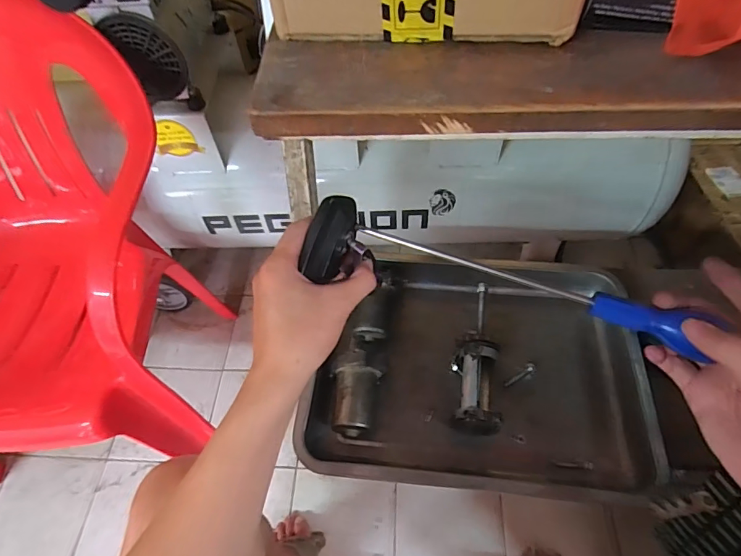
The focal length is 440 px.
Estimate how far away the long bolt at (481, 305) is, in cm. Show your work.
Edge pixels: (482, 282), (482, 334)
Real size ≈ 6.8 cm
Apparent size = 334 - 282 = 52 px
Depth = focal length · real size / apparent size = 440 · 6.8 / 52 = 57.5 cm
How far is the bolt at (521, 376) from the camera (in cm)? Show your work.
Edge pixels: (506, 387), (534, 364)
Real size ≈ 4.7 cm
Apparent size = √((534 - 506)² + (387 - 364)²) = 36 px
Depth = focal length · real size / apparent size = 440 · 4.7 / 36 = 57.4 cm
